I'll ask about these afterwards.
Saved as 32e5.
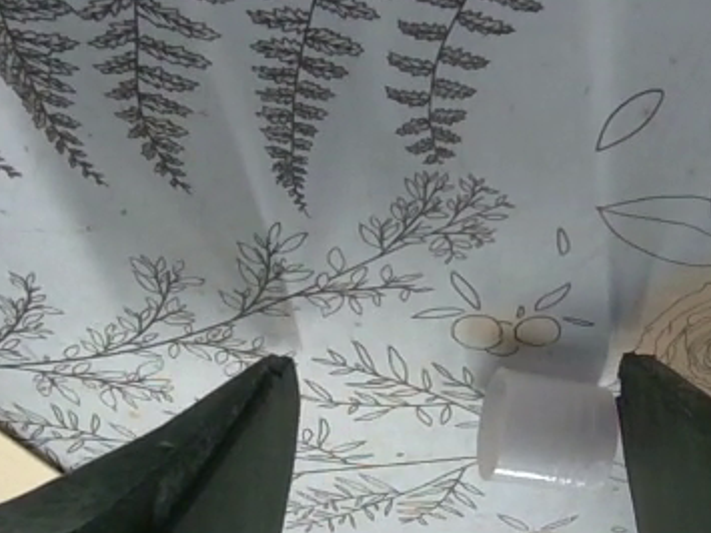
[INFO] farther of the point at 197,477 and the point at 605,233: point at 605,233
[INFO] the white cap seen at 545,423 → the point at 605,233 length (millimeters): 39
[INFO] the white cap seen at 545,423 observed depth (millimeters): 152
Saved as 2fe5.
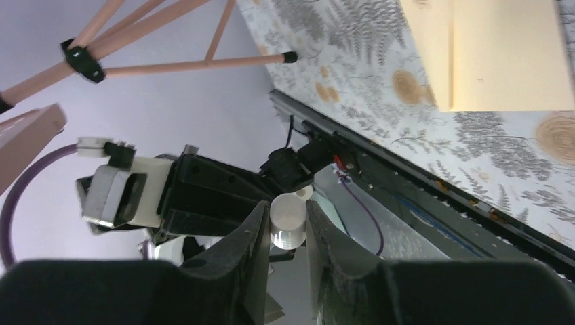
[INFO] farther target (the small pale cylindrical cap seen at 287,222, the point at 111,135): point at 111,135
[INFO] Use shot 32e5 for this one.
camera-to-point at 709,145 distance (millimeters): 119
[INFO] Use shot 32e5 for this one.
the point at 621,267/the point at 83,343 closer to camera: point at 621,267
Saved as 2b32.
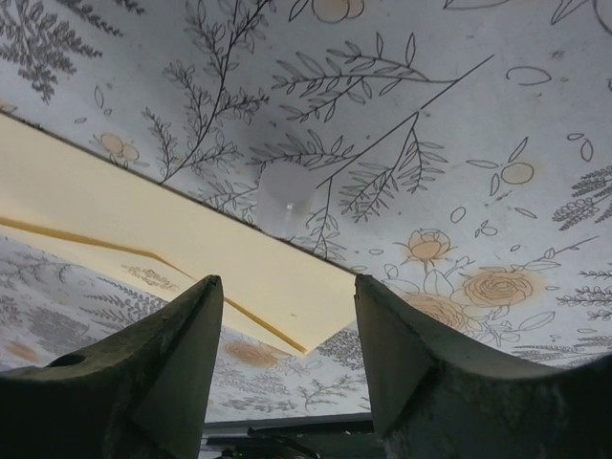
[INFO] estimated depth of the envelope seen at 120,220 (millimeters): 199
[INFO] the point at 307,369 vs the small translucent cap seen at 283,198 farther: point at 307,369
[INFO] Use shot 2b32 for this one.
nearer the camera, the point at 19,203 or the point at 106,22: point at 106,22
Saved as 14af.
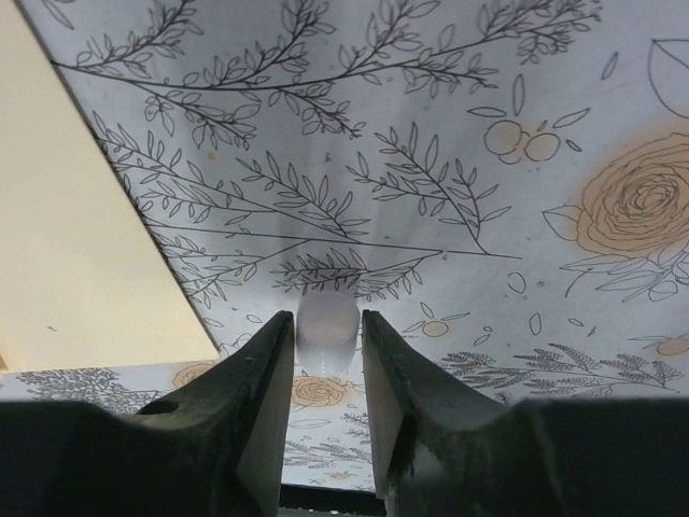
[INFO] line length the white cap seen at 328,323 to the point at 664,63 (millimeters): 105
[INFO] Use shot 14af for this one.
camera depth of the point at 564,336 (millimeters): 171
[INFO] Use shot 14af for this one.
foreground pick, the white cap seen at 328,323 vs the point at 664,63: point at 664,63
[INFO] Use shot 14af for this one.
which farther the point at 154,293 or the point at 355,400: point at 355,400
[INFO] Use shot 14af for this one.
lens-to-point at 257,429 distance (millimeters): 76
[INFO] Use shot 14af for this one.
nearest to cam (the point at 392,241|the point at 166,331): point at 392,241
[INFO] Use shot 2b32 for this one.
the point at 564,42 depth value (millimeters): 102
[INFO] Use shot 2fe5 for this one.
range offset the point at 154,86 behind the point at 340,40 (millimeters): 336
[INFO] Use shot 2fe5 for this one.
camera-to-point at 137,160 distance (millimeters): 236
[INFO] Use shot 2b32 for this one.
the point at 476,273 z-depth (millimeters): 175
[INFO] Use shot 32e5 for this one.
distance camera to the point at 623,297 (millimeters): 143
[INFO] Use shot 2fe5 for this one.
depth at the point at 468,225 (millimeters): 351
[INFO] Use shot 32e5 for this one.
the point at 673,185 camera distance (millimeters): 125
